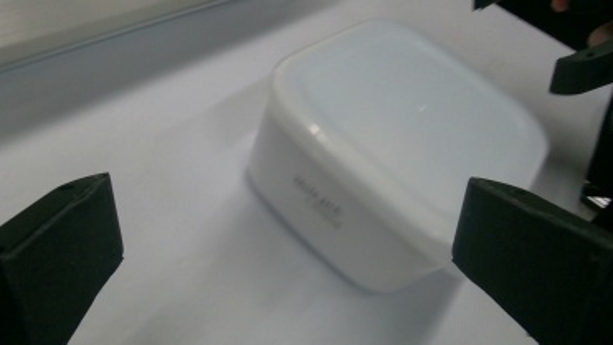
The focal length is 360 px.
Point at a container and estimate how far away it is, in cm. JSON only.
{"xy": [399, 147], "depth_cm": 14.4}
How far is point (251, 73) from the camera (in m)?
0.250
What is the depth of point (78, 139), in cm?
18.2
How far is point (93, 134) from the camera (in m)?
0.186
